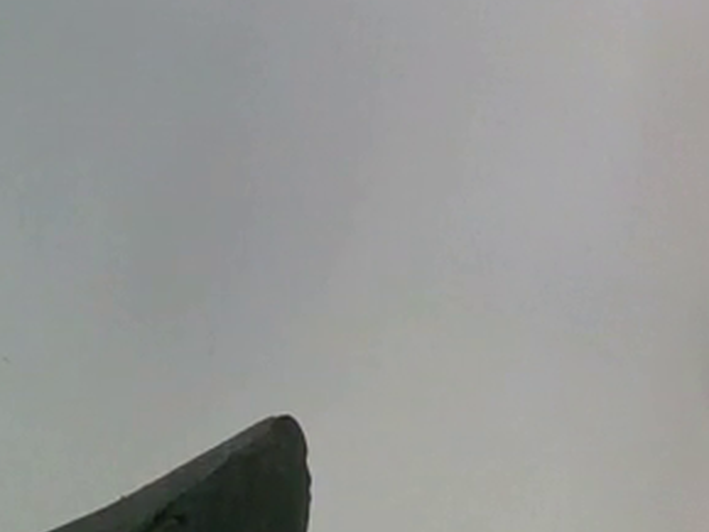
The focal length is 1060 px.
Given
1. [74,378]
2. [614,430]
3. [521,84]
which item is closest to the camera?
[74,378]

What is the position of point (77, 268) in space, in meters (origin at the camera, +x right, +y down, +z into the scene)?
(-0.063, 0.001, 0.277)

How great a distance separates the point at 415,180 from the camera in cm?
30.7

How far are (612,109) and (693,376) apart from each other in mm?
89

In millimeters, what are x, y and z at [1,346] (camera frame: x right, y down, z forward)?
(-77, 19, 267)

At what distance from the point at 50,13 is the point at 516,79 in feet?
0.41

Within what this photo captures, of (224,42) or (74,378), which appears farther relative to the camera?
(224,42)

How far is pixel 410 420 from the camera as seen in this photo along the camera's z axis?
0.28 m

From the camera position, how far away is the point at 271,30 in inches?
12.20

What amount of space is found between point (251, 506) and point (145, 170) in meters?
0.17

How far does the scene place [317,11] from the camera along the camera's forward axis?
0.32 meters

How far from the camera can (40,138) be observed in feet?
0.93

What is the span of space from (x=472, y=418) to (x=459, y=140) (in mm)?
82

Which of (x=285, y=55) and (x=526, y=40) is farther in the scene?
(x=526, y=40)

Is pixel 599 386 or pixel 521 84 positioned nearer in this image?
pixel 599 386

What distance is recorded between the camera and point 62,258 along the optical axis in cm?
27.6

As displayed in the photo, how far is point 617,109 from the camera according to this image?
33.4cm

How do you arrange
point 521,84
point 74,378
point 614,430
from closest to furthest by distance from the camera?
point 74,378 → point 614,430 → point 521,84

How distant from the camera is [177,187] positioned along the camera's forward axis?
0.29 metres

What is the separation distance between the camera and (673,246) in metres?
0.32

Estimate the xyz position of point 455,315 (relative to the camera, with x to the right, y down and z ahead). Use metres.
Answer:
(0.028, 0.014, 0.298)

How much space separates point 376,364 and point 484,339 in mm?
32

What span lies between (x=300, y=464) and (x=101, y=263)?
137 millimetres
